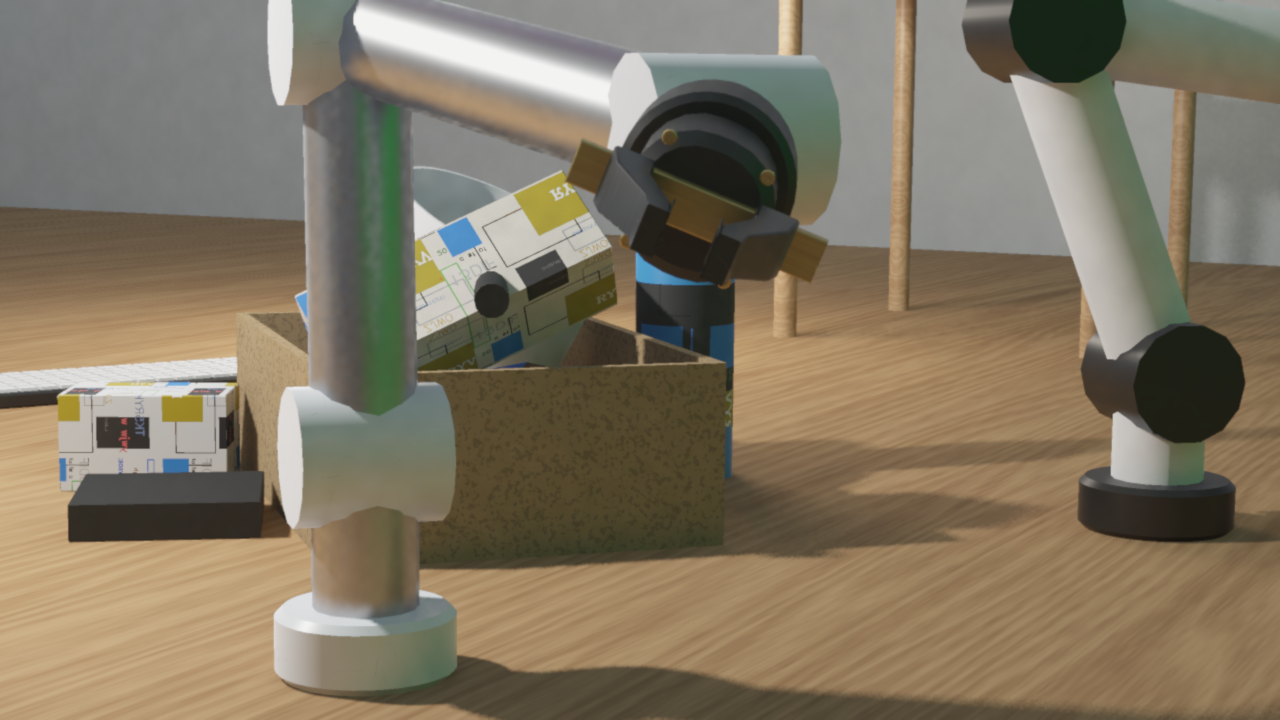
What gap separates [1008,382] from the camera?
219.6 centimetres

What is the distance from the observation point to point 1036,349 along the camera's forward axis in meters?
2.485

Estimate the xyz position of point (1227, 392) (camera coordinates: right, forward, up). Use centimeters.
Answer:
(39.0, 141.5, -2.2)

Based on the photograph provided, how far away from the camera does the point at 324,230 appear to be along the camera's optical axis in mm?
1035

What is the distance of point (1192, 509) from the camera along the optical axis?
4.626 feet

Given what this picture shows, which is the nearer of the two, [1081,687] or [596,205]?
[596,205]

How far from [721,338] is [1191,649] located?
1.809 ft

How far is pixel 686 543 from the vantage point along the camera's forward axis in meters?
1.382

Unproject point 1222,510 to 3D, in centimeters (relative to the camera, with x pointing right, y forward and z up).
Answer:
(38.9, 142.2, -10.0)

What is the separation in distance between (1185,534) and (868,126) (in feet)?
9.035

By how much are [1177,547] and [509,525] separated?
1.441 feet

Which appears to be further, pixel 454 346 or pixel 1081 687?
pixel 454 346

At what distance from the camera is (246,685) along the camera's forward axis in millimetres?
1053

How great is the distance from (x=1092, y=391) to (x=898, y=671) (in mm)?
444

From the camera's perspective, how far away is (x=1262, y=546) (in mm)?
1405

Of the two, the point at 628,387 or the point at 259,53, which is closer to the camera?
the point at 628,387

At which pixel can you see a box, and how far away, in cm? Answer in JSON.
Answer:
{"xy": [167, 506], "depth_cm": 138.4}

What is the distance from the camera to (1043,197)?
395.8cm
